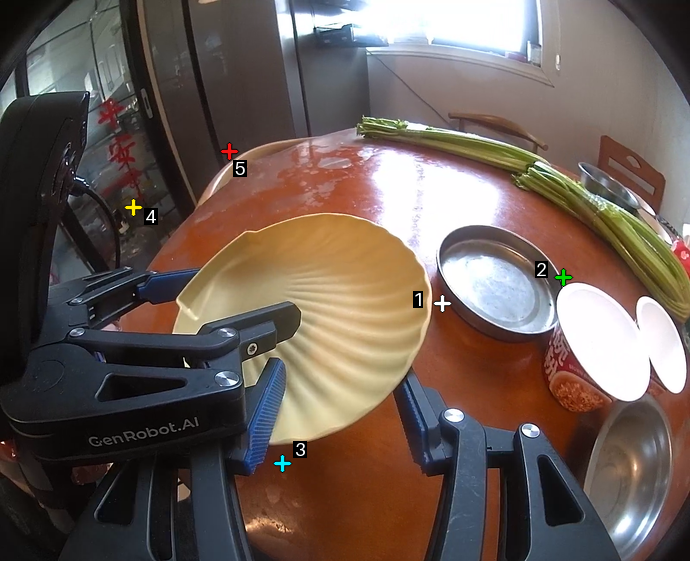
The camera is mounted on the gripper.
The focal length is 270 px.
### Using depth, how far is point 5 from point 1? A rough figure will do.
approximately 117 cm

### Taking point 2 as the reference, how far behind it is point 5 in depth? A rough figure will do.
approximately 76 cm

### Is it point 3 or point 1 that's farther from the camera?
point 1

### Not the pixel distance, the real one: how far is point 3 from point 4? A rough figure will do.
approximately 172 cm

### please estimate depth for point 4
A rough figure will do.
approximately 118 cm

